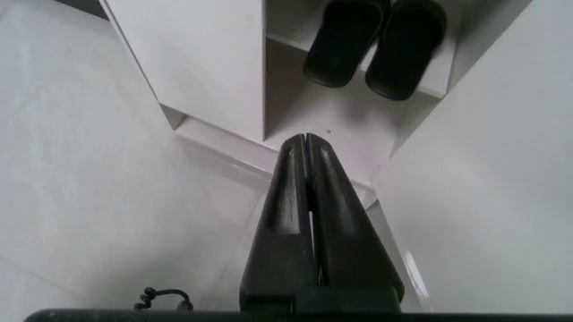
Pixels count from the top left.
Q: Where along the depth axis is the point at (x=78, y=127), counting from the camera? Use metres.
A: 0.792 m.
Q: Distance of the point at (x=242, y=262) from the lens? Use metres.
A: 0.646 m.
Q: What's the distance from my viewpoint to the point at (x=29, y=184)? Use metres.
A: 0.719 m.
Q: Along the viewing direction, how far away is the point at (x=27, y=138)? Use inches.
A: 30.5 in.
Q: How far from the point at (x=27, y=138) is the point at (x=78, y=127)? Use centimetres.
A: 12.7 cm.
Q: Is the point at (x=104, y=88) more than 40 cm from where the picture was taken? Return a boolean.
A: True
